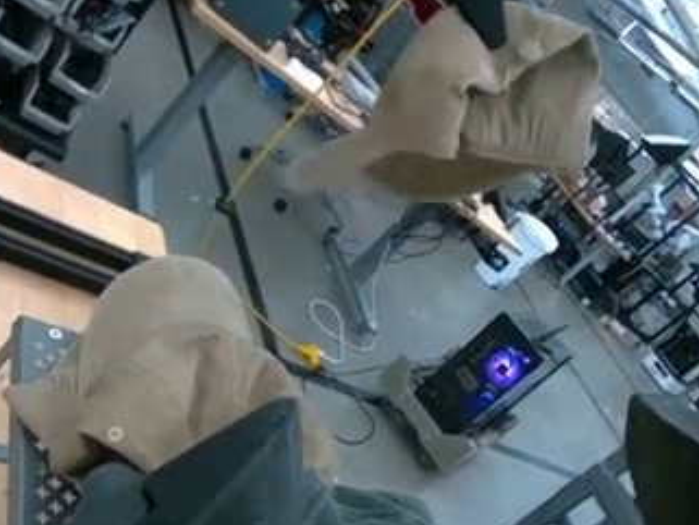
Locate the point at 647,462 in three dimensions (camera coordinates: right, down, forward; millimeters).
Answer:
(41, 28, 93)

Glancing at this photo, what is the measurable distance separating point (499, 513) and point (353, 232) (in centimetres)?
162.7

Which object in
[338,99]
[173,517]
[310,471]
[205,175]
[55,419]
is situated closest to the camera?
[173,517]

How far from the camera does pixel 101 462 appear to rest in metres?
0.402

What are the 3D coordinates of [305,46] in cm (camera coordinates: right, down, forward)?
(-15.5, -79.1, 265.4)

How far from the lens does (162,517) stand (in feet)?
0.217

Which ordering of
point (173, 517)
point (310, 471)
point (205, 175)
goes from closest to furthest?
point (173, 517)
point (310, 471)
point (205, 175)

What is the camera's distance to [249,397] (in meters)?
0.393

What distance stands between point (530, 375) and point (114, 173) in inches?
69.12

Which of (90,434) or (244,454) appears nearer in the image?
(244,454)

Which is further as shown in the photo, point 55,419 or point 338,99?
point 338,99

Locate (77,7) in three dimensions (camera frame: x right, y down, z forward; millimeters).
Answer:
(-809, -758, 2190)

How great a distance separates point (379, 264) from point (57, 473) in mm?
3045

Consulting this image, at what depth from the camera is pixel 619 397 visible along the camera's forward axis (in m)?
5.313

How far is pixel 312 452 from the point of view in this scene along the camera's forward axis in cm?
37.6

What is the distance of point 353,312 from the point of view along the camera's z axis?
132.50 inches

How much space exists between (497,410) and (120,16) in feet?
6.467

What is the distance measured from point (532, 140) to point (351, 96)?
238.4cm

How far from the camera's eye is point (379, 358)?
3.176m

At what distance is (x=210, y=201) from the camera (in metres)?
3.117

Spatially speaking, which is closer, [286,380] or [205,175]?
[286,380]

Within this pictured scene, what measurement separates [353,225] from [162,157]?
1.181 meters

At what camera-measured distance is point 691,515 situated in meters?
0.082
